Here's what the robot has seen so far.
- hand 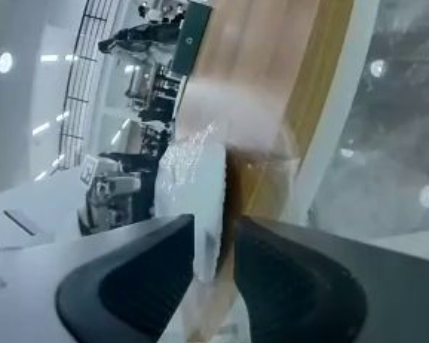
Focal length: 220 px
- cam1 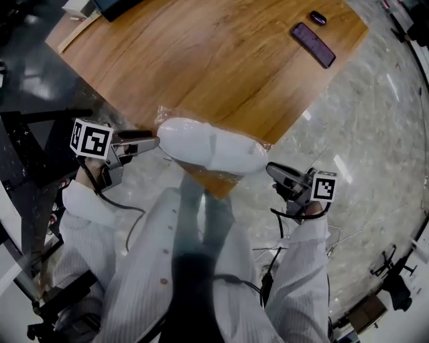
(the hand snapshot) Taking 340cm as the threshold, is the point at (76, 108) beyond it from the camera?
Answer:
Yes
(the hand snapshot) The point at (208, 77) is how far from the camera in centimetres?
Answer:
37cm
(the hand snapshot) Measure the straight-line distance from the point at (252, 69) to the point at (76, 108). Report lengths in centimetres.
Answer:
734cm
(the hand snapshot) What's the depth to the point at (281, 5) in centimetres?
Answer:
13cm
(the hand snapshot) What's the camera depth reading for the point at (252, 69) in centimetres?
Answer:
17cm
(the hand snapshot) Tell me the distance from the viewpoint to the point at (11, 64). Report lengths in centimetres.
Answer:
406cm
